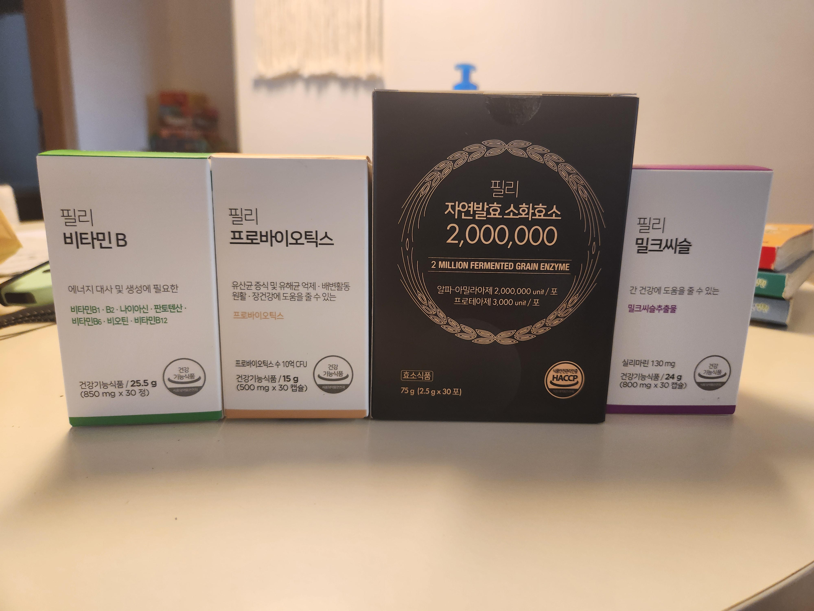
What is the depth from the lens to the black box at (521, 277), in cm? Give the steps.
Edges: (504, 93), (504, 421)
Actual span across the view ≈ 15.8 cm
Span in pixels = 421 - 93 = 328 px
Focal length ≈ 540 px
Distance = focal length × actual span / span in pixels = 540 × 15.8 / 328 = 26.0 cm
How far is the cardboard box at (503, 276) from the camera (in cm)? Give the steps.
Edges: (503, 94), (503, 420)
Actual span across the view ≈ 15.8 cm
Span in pixels = 420 - 94 = 326 px
Distance = focal length × actual span / span in pixels = 540 × 15.8 / 326 = 26.2 cm
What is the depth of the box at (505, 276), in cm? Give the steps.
Edges: (507, 94), (507, 422)
Actual span across the view ≈ 15.8 cm
Span in pixels = 422 - 94 = 328 px
Distance = focal length × actual span / span in pixels = 540 × 15.8 / 328 = 26.0 cm
